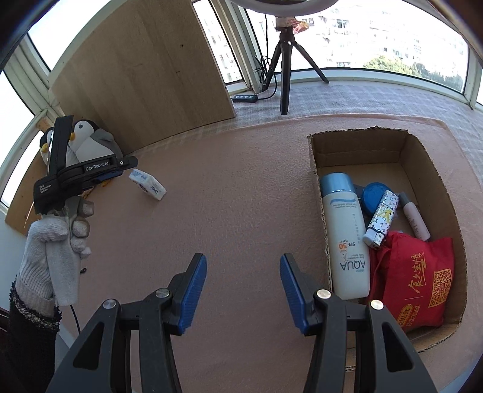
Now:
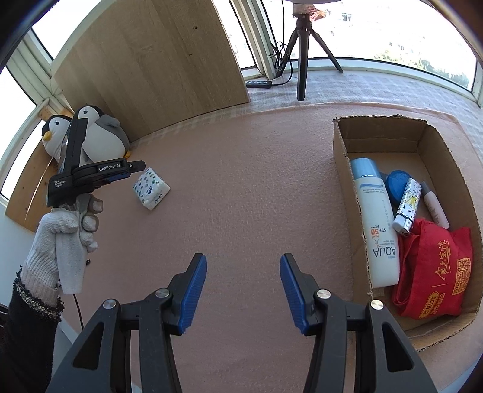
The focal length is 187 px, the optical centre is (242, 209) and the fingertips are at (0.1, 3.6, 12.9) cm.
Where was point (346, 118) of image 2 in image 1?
[320, 133]
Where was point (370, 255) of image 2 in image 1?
[336, 269]
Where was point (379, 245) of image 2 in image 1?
[347, 259]
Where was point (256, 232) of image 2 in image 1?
[234, 245]
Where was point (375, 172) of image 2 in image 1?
[349, 186]
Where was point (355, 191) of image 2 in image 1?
[321, 208]
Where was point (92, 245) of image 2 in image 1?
[84, 252]
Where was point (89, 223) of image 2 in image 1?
[79, 229]
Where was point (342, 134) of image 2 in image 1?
[314, 150]
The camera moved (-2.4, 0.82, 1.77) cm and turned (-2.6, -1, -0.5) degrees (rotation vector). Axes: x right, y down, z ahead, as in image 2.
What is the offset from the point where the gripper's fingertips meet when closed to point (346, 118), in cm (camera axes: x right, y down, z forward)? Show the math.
In image 1: (320, 133)
Lens distortion: too large to triangulate
Depth ≈ 18.0 cm
Right of the camera ≈ 12.5 cm
Down from the camera ≈ -11.1 cm
Offset = (right, down, depth) - fingertips = (12.5, -11.1, 18.0) - (0.1, 3.6, 12.9) = (12.4, -14.7, 5.1) cm
Is that point where the fingertips would close? no
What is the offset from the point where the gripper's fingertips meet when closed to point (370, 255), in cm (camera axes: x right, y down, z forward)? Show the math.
In image 1: (336, 269)
Lens distortion: too large to triangulate
Depth ≈ 13.7 cm
Right of the camera ≈ 11.6 cm
Down from the camera ≈ 4.1 cm
Offset = (right, down, depth) - fingertips = (11.6, 4.1, 13.7) - (0.1, 3.6, 12.9) = (11.5, 0.5, 0.8) cm
Is that point where the fingertips would close? no
